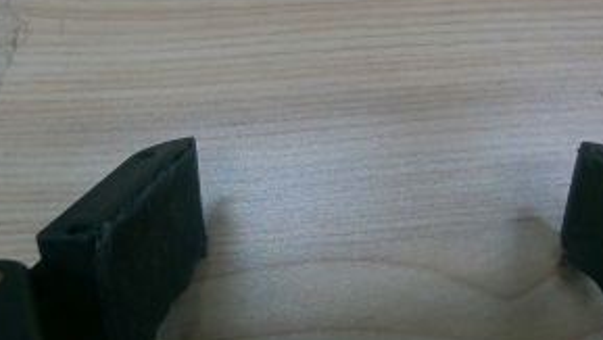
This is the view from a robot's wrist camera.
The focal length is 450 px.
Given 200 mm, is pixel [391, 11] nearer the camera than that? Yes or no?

Yes

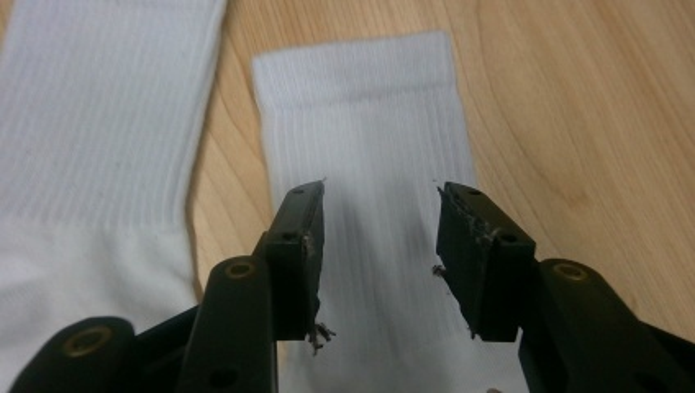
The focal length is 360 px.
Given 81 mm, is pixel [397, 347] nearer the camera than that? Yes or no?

No

